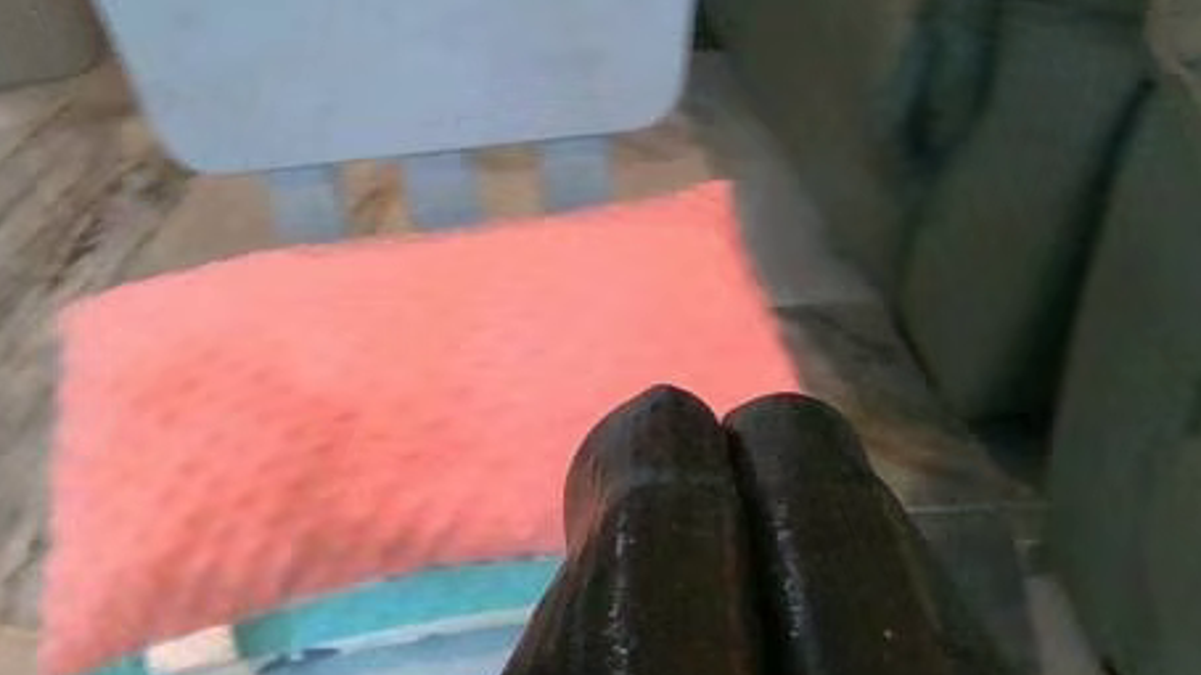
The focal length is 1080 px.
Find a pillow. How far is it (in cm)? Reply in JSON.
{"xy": [382, 395], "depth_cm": 57.5}
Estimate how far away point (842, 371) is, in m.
1.200
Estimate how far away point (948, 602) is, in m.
0.070
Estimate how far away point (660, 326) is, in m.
0.609
